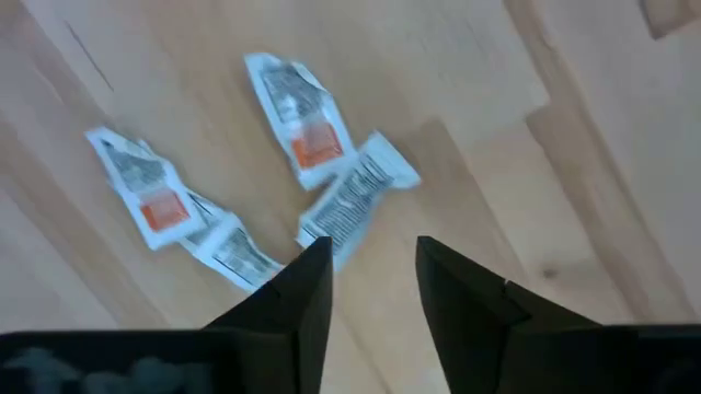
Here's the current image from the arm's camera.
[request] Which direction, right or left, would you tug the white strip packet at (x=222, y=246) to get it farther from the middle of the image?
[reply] left
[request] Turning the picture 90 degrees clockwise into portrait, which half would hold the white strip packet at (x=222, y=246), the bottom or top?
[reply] top
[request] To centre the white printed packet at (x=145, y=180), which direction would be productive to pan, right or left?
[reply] left
